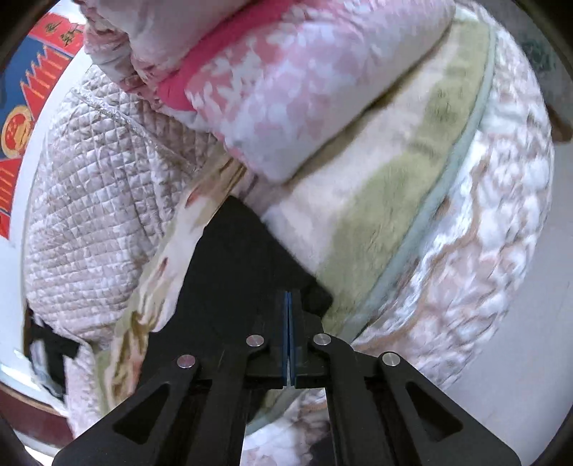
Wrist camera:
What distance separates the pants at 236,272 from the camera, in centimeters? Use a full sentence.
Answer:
In this image, the depth of the pants at 236,272 is roughly 20.2 cm.
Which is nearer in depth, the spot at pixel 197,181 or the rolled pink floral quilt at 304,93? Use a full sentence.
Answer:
In the comparison between the spot at pixel 197,181 and the rolled pink floral quilt at 304,93, the closer to the camera is the rolled pink floral quilt at 304,93.
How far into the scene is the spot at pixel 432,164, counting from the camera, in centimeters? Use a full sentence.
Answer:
From the lens, the spot at pixel 432,164 is about 13.4 cm away.
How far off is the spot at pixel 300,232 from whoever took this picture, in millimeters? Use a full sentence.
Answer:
The camera is separated from the spot at pixel 300,232 by 193 mm.
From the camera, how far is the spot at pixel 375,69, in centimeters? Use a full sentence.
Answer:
Seen from the camera, the spot at pixel 375,69 lies at a depth of 14.1 cm.
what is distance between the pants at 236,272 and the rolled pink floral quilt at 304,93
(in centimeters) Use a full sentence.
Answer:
The direct distance between the pants at 236,272 and the rolled pink floral quilt at 304,93 works out to 16.6 cm.
